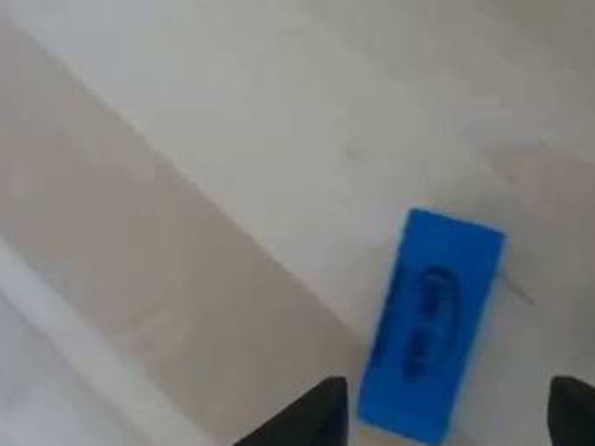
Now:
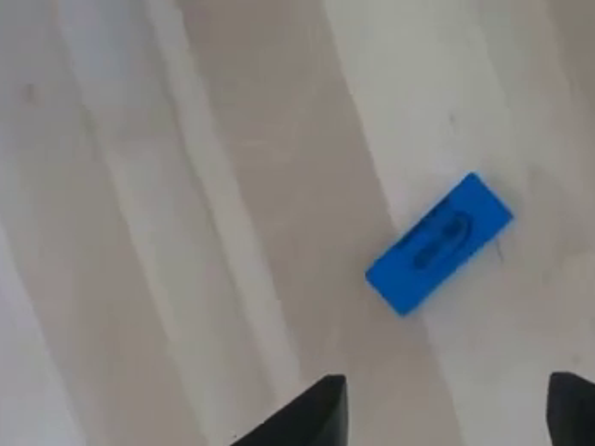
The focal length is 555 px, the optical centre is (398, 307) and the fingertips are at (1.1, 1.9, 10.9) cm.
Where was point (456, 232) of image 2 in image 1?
[439, 304]
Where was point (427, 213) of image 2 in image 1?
[387, 297]
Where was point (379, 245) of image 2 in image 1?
[354, 370]
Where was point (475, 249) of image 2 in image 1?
[479, 310]
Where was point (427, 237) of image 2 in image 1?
[406, 330]
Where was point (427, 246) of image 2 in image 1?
[412, 340]
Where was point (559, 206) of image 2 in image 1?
[562, 179]
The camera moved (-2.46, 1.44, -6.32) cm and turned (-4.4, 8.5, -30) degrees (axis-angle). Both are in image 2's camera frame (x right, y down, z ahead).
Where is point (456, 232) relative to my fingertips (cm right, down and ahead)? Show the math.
In image 1: (439, 304)
Lens distortion: small
Without the rotation = (439, 304) rotated by (4.4, -8.5, 30) degrees = (367, 263)
Disparity in x = 367 − 456 = -89 px
Pixels from centre = 367 − 398 = -31 px
Depth = (focal length × move right − pixels from centre × move ahead) / disparity = (555 × (-2.46) − (-31) × (-6.32)) / (-89) = (-1365.3 − 195.92) / (-89) = -1561.22 / (-89) = 17.5 cm
Right of the camera = (x − centre x) × depth / focal length = (456 − 398) × 17.5 / 555 = 1.8 cm
Down from the camera = (y − centre y) × depth / focal length = (232 − 307) × 17.5 / 555 = -2.4 cm
From the fingertips = (right, down, depth) − fingertips = (1.8, -2.4, 17.5) − (1.1, 1.9, 10.9) = (0.7, -4.3, 6.6) cm
Is that point where the fingertips would close? no
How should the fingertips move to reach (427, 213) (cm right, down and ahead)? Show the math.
In image 1: (387, 297)
Lens distortion: small
Without the rotation = (387, 297) rotated by (4.4, -8.5, 30) degrees = (325, 230)
Disparity in x = 325 − 427 = -102 px
Pixels from centre = 325 − 398 = -73 px
Depth = (focal length × move right − pixels from centre × move ahead) / disparity = (555 × (-2.46) − (-73) × (-6.32)) / (-102) = (-1365.3 − 461.36) / (-102) = -1826.66 / (-102) = 17.9 cm
Right of the camera = (x − centre x) × depth / focal length = (427 − 398) × 17.9 / 555 = 0.9 cm
Down from the camera = (y − centre y) × depth / focal length = (213 − 307) × 17.9 / 555 = -3.0 cm
From the fingertips = (right, down, depth) − fingertips = (0.9, -3.0, 17.9) − (1.1, 1.9, 10.9) = (-0.2, -4.9, 7.0) cm
Is that point where the fingertips would close? no
